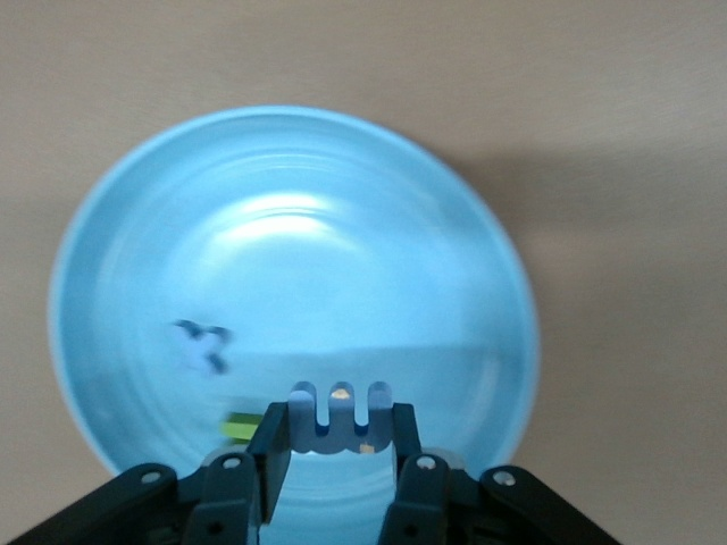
Of the notched letter at (340, 411) and the dark letter at (201, 344), the more distant from the viewpoint is the dark letter.
The depth of the spot at pixel (533, 257) is 18.7 centimeters.
The distance from the camera to the spot at pixel (258, 501) is 11.8 centimeters.
Comparing how far the spot at pixel (635, 126) and the spot at pixel (19, 229) are from the camera, the nearer is the spot at pixel (635, 126).
Measured from the camera, the spot at pixel (688, 506) is 21.0 centimeters away.
Along the camera's viewing axis, the spot at pixel (700, 207) is 17.8 centimeters out.
